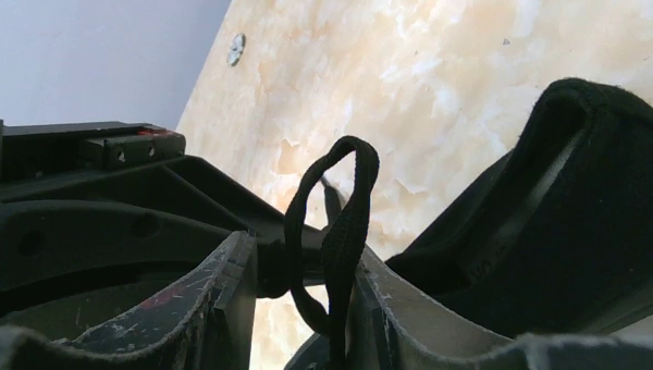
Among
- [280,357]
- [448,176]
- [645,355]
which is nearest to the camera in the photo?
[645,355]

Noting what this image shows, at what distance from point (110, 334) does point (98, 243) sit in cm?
7.2

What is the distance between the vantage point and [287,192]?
37.3 cm

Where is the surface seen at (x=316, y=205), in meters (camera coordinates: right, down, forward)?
(-0.008, 0.014, 0.334)

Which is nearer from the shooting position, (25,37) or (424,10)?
(424,10)

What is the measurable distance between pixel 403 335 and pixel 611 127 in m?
0.097

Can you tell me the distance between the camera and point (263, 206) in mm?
195

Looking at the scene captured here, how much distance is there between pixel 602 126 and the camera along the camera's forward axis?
0.130 m

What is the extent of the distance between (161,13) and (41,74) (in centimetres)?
18.8

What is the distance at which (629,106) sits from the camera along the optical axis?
0.437ft

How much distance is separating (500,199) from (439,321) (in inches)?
3.27

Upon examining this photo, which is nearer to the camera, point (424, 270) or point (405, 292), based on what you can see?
point (405, 292)

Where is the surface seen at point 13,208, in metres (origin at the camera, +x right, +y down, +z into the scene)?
(-0.078, 0.006, 0.113)

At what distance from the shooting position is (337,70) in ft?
1.163

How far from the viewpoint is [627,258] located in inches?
5.56

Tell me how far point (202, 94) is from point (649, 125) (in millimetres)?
558

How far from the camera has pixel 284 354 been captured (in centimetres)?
32.6

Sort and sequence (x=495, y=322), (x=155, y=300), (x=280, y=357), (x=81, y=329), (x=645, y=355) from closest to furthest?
(x=645, y=355) → (x=155, y=300) → (x=81, y=329) → (x=495, y=322) → (x=280, y=357)

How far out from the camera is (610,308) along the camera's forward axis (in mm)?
148

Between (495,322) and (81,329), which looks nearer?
(81,329)

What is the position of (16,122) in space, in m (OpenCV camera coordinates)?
(-0.451, -0.091, 0.660)

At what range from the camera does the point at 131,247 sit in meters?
0.141

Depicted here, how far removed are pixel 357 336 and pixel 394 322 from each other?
0.024m
